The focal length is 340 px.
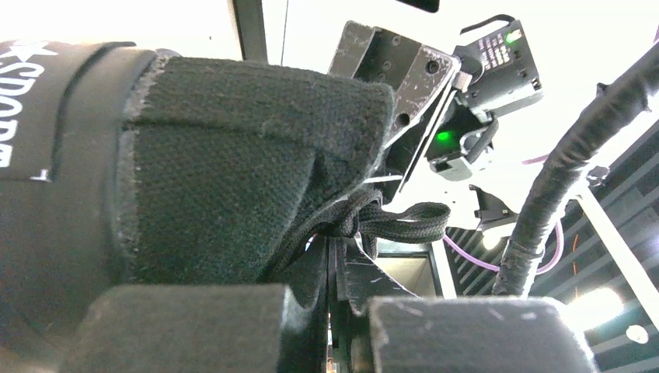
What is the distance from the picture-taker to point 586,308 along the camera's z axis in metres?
2.251

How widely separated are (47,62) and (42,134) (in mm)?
14

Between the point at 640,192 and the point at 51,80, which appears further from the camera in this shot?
the point at 640,192

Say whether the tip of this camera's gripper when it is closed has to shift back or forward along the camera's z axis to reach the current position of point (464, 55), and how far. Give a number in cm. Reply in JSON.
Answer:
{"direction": "forward", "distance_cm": 10.7}

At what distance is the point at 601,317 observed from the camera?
2.200 m

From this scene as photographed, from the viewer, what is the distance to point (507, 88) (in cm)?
25.0

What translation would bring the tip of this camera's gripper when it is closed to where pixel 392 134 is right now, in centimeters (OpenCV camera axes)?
(3.3, -4.9, 4.3)

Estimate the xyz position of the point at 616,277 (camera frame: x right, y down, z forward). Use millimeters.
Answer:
(1923, 623, 2266)

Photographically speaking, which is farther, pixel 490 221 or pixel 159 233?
pixel 490 221

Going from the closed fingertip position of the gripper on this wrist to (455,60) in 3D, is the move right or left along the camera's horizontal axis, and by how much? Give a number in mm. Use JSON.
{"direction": "right", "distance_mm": 66}

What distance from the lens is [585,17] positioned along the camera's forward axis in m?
0.580

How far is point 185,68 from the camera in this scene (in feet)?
0.193

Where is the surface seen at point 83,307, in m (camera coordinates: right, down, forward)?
(-0.041, 0.020, 0.054)

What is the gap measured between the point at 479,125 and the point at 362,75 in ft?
0.494

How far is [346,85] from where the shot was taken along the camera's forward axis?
0.062m

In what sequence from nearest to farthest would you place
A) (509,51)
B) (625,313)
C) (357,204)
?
(357,204), (509,51), (625,313)

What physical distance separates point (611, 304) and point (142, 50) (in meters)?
2.894

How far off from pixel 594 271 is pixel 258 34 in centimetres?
298.2

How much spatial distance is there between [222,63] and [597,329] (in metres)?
3.063

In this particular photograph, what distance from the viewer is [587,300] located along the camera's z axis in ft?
7.432

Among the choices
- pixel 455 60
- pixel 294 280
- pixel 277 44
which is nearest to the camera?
pixel 294 280

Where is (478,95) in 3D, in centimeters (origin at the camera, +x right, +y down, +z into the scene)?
(11.1, -7.1, 26.0)

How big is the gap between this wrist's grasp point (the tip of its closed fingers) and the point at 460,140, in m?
0.208

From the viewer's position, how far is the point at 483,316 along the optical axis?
3.3cm

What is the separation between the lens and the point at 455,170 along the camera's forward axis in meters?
0.331

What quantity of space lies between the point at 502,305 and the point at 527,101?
283 mm
